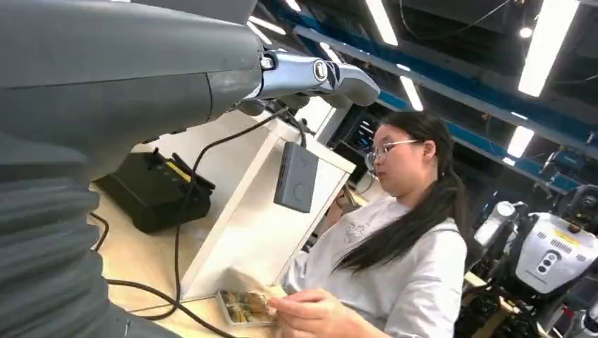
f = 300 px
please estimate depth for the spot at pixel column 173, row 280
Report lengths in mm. 409 mm
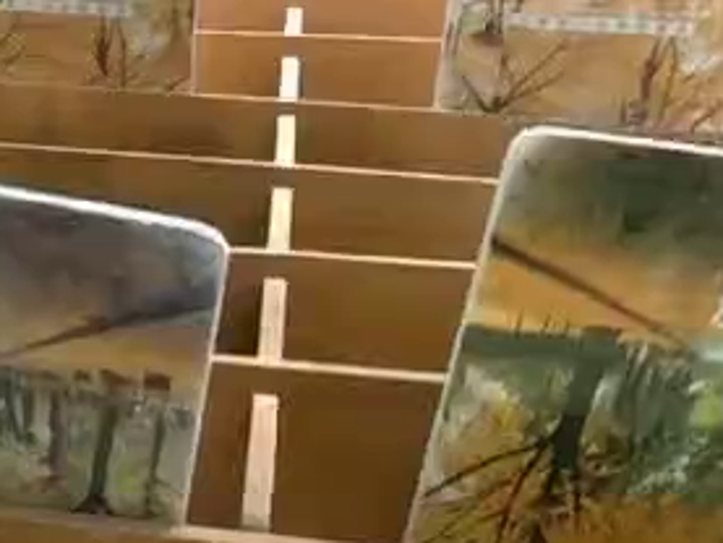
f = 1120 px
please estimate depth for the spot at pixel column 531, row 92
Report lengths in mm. 219 mm
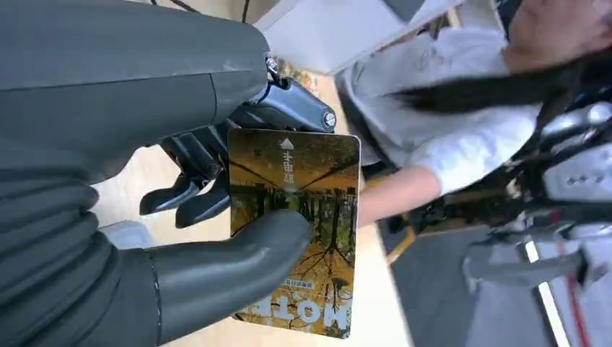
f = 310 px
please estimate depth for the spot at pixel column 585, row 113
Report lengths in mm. 1590 mm
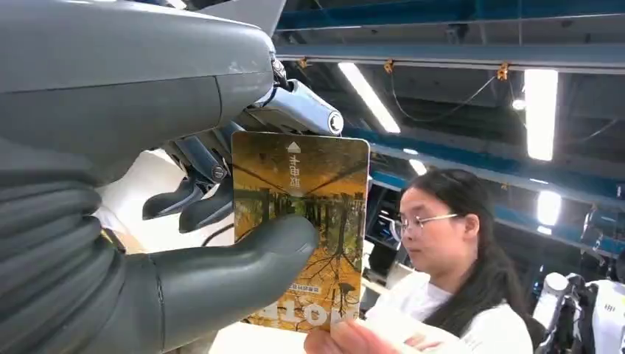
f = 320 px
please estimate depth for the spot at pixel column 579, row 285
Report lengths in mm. 1606 mm
